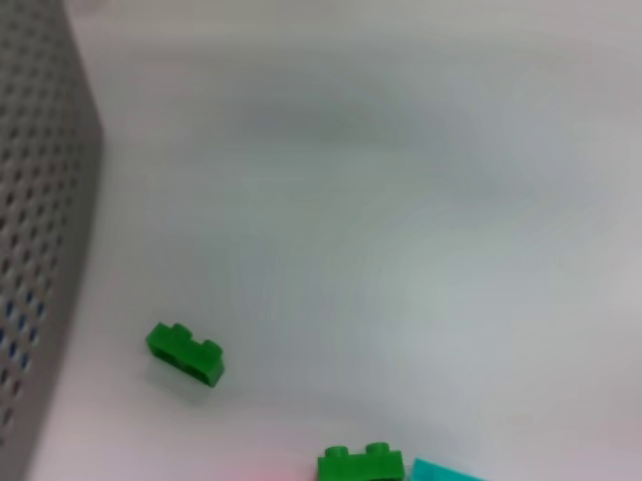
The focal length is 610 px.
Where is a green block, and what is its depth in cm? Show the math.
Location: (173, 345)
Edges: (151, 331), (222, 370)
Apparent size = √((222 − 151)² + (370 − 331)²) = 81 px
Actual size ≈ 3.4 cm
Depth = focal length × actual size / apparent size = 610 × 3.4 / 81 = 25.6 cm
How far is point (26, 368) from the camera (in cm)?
22.2
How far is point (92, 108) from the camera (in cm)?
29.9
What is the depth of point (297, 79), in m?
0.360
